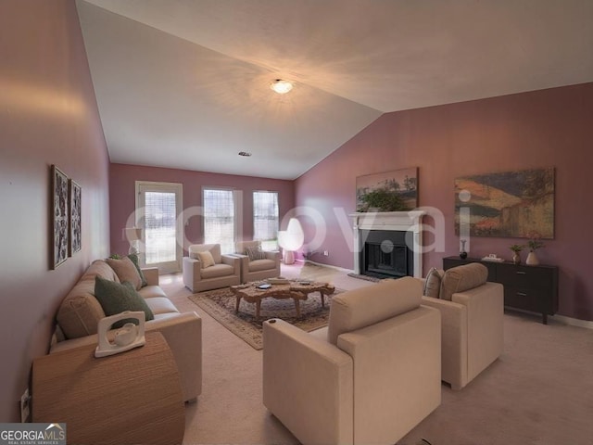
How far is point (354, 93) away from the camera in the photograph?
4305 mm

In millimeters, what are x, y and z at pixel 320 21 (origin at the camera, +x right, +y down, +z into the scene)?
(216, -1837, 2539)

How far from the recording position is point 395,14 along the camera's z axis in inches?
92.9

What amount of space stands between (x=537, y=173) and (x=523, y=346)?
2342 millimetres

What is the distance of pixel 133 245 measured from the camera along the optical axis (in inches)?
221

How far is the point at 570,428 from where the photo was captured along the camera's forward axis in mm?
1793

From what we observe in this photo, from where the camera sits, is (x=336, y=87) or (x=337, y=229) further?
(x=337, y=229)

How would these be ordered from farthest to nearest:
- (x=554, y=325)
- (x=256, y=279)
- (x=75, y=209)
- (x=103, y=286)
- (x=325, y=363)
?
(x=256, y=279), (x=554, y=325), (x=75, y=209), (x=103, y=286), (x=325, y=363)

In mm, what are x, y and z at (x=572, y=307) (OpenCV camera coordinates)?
(3516, 1082, 3537)

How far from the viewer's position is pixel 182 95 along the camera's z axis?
13.5ft

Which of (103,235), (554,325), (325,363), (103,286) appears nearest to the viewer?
(325,363)

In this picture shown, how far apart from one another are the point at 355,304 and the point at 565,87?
4268mm

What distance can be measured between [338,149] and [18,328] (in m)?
6.45

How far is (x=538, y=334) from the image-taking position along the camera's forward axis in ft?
10.6

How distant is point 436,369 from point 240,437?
4.49ft

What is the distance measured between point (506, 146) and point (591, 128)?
875 mm

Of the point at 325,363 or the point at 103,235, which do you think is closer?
the point at 325,363

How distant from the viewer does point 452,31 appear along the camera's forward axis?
2527 millimetres

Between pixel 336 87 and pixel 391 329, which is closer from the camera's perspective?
pixel 391 329

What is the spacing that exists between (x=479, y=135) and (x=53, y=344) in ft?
18.1

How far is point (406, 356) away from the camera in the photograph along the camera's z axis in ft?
5.50

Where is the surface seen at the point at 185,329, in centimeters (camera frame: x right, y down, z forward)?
(-80, 78, 202)

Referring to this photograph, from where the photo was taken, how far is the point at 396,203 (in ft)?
18.1
